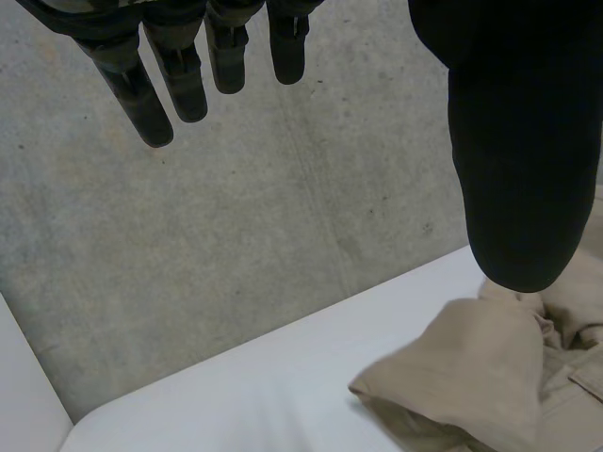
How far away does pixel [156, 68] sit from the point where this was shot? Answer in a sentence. The depth of pixel [156, 68] is 24.8 in.
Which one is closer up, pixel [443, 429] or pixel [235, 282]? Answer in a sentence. Depth-wise, of pixel [443, 429] and pixel [235, 282], the nearer is pixel [443, 429].
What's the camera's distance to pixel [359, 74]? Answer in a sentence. Looking through the camera, pixel [359, 74] is about 28.1 in away.
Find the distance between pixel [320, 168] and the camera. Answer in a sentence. The distance from the camera to pixel [320, 168] is 28.3 in.
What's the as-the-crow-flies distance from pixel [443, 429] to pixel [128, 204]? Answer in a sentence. The real-world distance between pixel [443, 429] and pixel [128, 204] is approximately 22.8 in.
